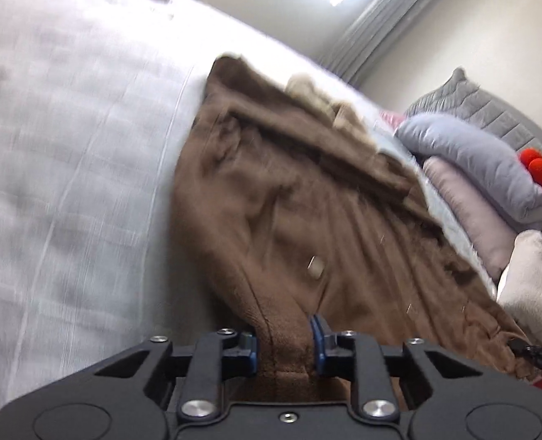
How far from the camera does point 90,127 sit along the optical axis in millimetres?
254

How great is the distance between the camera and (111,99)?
30.3cm

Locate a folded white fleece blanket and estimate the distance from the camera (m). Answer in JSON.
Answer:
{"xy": [539, 282], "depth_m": 0.511}

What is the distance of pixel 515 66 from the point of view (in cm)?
131.6

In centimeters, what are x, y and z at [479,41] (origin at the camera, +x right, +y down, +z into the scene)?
(145.7, -134.4, 157.2)

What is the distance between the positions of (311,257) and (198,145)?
0.15 m

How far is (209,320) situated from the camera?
0.20 m

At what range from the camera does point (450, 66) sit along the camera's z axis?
5.833 ft

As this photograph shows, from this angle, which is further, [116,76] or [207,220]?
[116,76]

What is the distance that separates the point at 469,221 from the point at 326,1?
217.5cm

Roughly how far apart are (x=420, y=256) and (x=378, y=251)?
12.7 cm

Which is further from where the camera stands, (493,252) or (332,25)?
(332,25)

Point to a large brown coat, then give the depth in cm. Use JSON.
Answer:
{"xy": [335, 232], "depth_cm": 34.9}

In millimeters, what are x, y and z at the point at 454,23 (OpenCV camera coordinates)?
(1417, -1635, 1783)

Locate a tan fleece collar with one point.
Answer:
(319, 96)

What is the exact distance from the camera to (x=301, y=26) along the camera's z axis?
7.194 feet

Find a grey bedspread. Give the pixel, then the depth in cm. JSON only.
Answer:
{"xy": [66, 182], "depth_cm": 20.2}

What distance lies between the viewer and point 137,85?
35.7 centimetres

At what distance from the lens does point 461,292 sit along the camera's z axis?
1.473ft

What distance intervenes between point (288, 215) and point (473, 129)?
1.21 m
